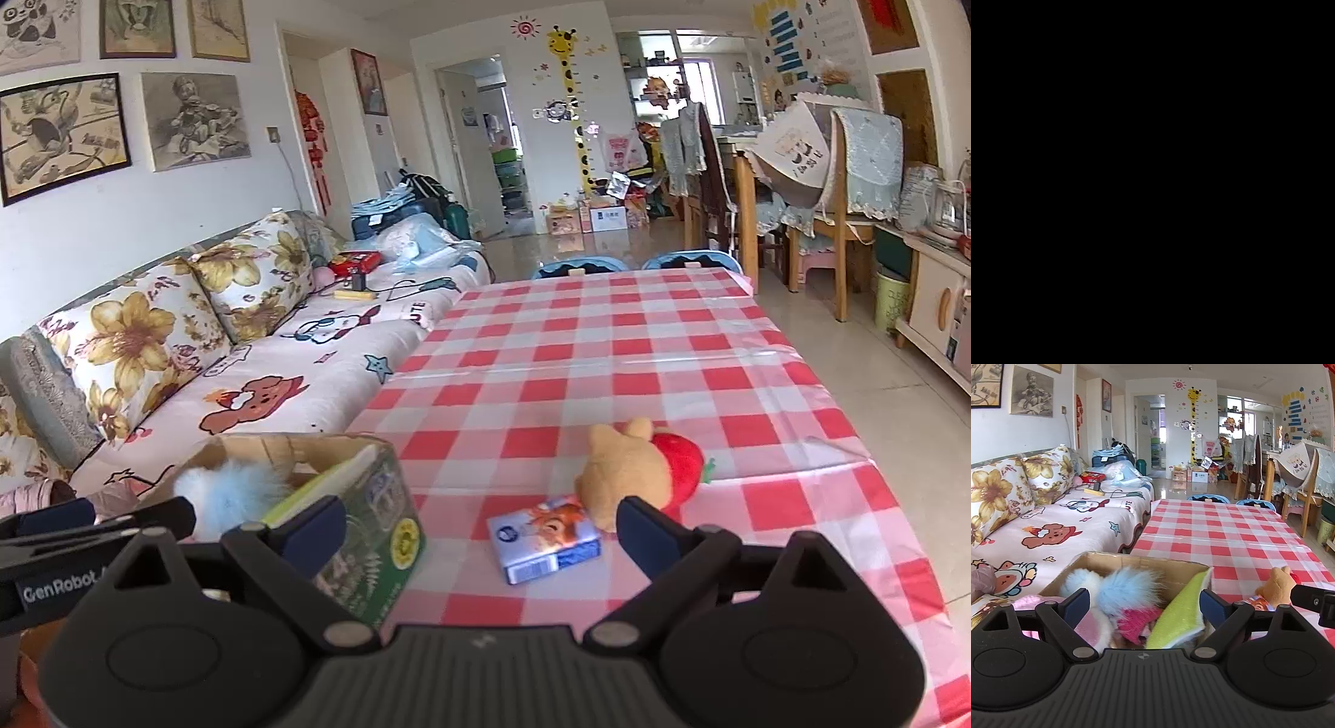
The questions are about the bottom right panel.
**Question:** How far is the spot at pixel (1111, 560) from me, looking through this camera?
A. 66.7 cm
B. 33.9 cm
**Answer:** B

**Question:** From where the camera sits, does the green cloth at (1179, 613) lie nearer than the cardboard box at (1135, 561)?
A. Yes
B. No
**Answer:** A

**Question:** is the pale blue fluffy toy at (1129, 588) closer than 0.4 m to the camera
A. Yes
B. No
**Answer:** A

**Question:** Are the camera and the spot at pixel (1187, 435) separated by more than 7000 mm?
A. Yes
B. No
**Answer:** B

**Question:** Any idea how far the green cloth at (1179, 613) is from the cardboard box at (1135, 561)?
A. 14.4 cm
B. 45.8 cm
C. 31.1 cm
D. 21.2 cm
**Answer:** A

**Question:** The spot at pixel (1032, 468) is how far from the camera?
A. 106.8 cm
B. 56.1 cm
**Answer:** A

